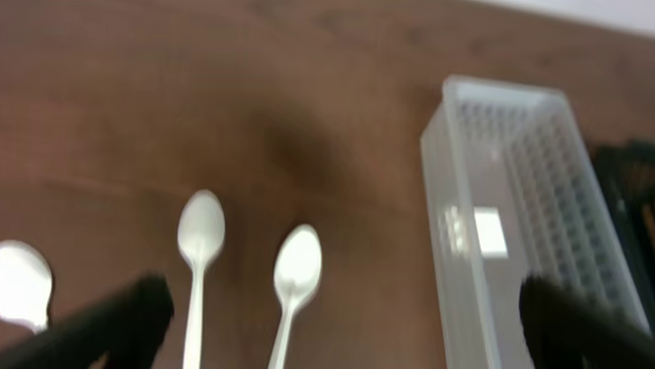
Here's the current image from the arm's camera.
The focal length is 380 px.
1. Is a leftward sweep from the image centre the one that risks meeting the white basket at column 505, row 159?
no
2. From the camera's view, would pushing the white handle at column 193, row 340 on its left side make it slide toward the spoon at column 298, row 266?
yes
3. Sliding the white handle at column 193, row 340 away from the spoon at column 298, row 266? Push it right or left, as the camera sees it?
left
